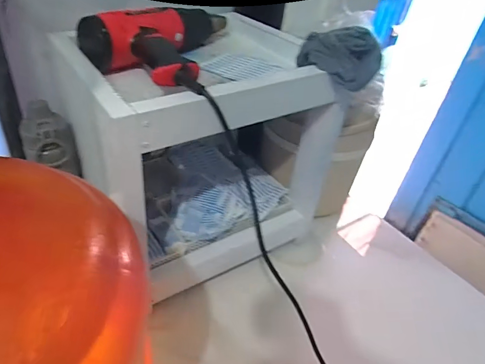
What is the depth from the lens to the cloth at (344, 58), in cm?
49.3
